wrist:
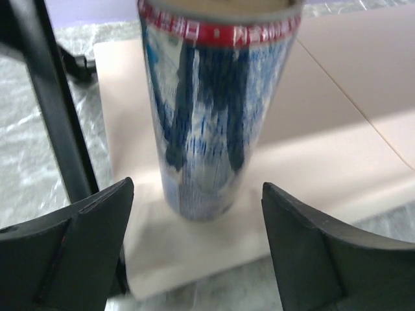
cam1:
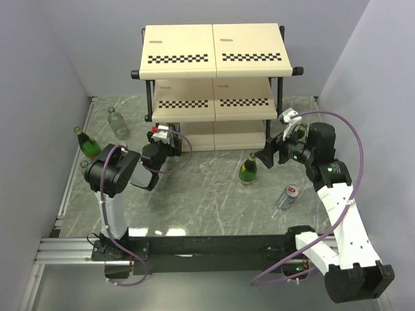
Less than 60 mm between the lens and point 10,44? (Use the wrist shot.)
no

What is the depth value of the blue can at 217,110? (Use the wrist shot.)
88 mm

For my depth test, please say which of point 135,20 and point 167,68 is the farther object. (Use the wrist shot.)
point 135,20

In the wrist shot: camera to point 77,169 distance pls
130 mm

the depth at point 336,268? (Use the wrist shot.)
64 mm

